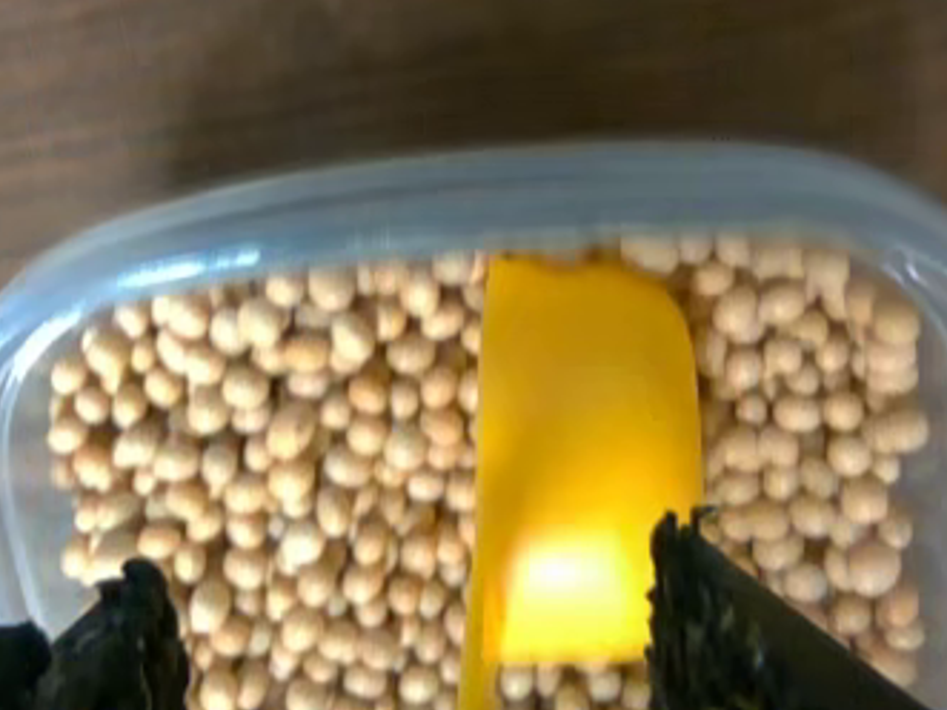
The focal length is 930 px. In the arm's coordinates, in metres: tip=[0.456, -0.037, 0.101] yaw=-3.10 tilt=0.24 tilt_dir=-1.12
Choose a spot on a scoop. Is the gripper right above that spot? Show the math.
Scoop: pixel (585, 459)
Where the gripper would land: (416, 455)
Offset right in the picture ≈ 0.024 m
Offset up in the picture ≈ 0.005 m
Picture right, in the arm's axes = (cos(yaw), sin(yaw)) = (cos(-3.10), sin(-3.10)) = (-0.999, -0.042)
Picture up, in the arm's axes = (-sin(yaw), cos(yaw)) = (0.042, -0.999)
Move = offset right * picture right + offset up * picture up = 0.024 * (-0.999, -0.042) + 0.005 * (0.042, -0.999) = (-0.024, -0.006) m
Target = tip + move = (0.456, -0.037) + (-0.024, -0.006) = (0.432, -0.043) m
Length of the move = sqrt((-0.024)^2 + (-0.006)^2) = 0.025 m
Lined up (within 0.02 m)? 0.025 >= 0.02, so no
